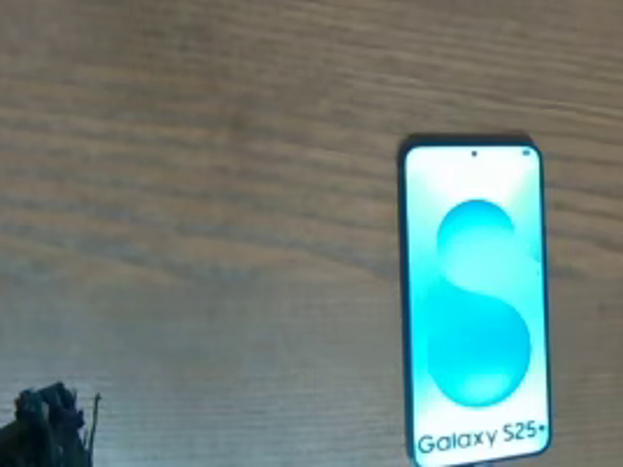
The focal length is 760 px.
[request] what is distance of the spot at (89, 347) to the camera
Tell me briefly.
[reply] In this image, the depth of the spot at (89, 347) is roughly 33.9 cm.
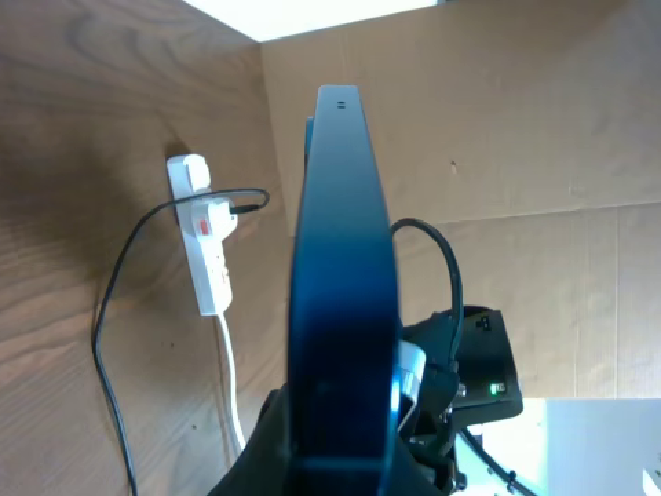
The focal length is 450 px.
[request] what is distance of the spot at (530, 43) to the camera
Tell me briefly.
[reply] In this image, the depth of the spot at (530, 43) is roughly 78.4 cm.
